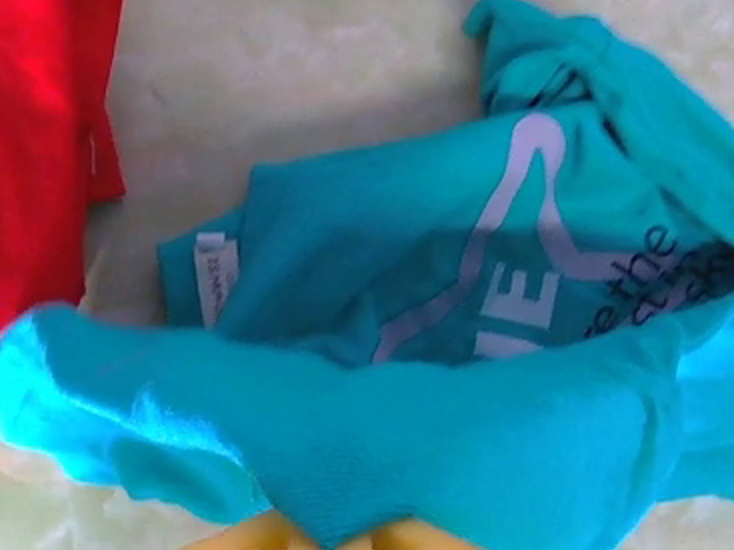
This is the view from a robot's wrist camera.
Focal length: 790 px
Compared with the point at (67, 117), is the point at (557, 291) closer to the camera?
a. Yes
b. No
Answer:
b. No
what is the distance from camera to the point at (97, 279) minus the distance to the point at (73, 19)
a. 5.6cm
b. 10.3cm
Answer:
a. 5.6cm
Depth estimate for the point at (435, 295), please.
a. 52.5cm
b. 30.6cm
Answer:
b. 30.6cm
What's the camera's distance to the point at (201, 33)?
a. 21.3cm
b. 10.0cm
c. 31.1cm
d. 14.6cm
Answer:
c. 31.1cm
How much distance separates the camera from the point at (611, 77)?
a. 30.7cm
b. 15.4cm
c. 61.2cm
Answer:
a. 30.7cm
